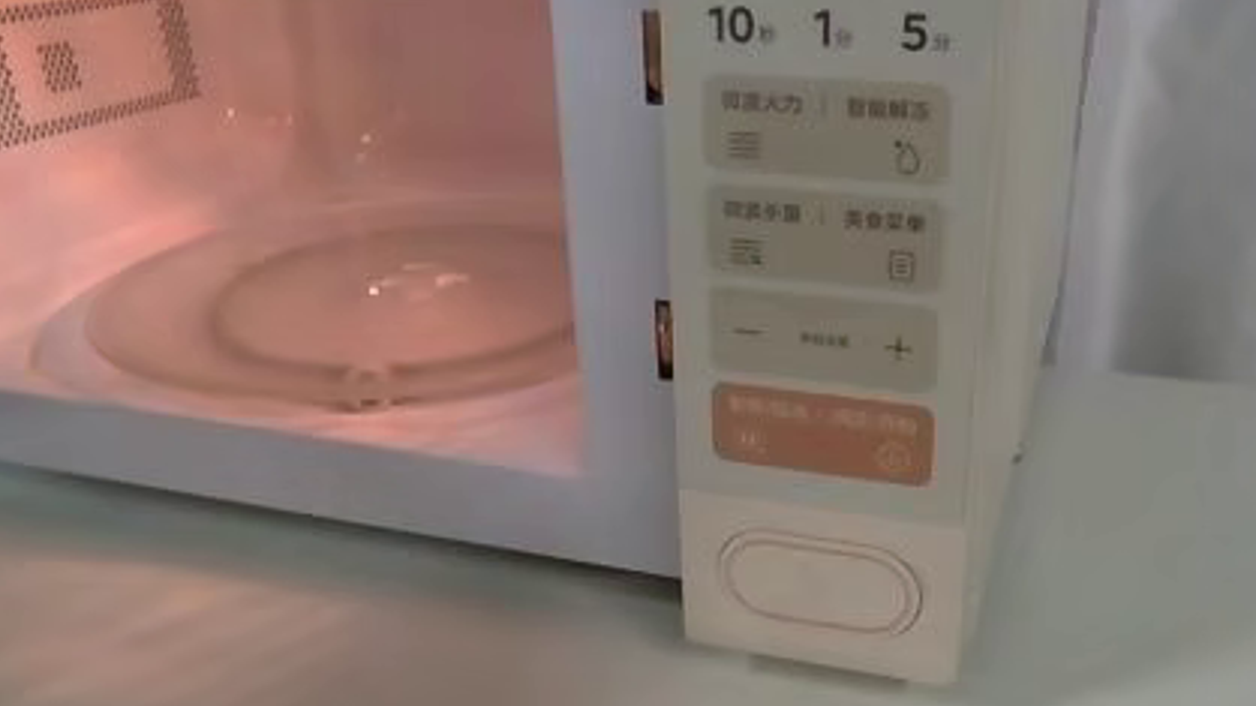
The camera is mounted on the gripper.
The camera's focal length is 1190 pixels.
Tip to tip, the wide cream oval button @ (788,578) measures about 57 mm.
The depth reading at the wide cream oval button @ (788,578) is 329 mm.
